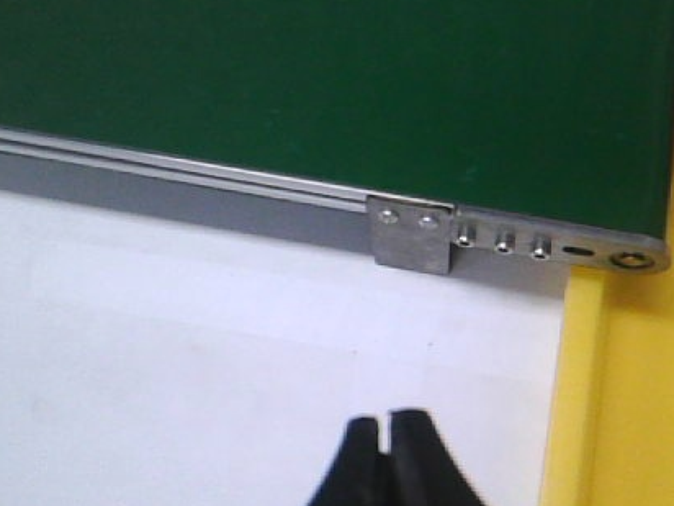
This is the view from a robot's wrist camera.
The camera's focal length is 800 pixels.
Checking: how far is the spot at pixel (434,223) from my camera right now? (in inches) roughly 11.9 inches
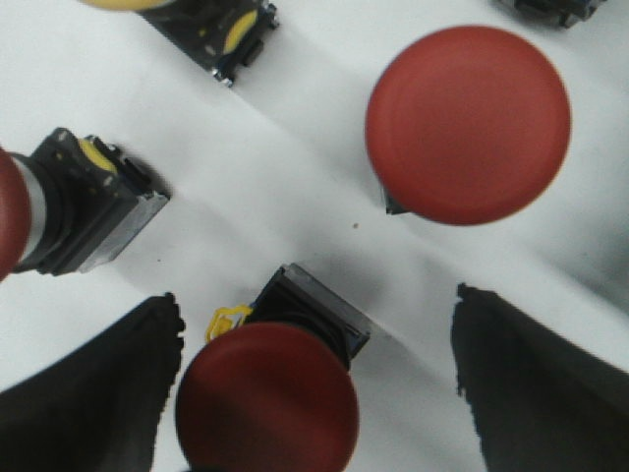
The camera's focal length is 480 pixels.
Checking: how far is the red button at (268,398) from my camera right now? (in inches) roughly 3.9 inches
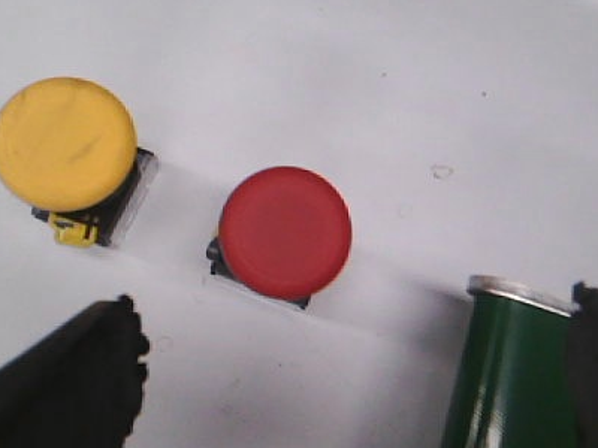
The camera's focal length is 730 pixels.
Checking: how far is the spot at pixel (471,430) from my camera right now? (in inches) roughly 8.6 inches
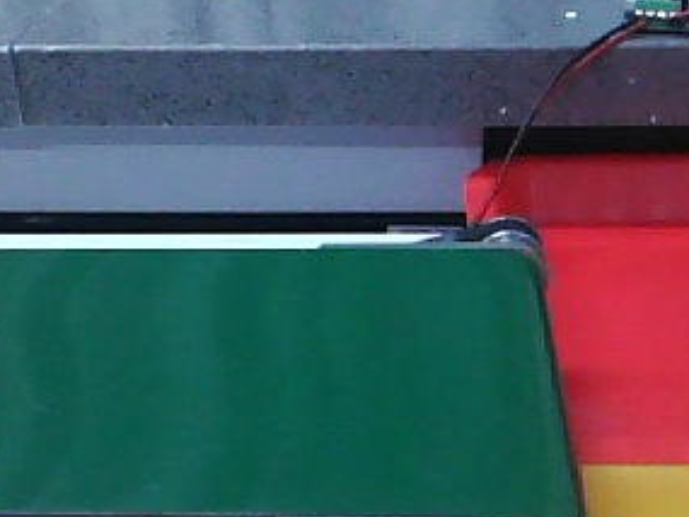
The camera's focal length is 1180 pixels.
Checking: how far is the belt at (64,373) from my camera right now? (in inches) roughly 13.9 inches
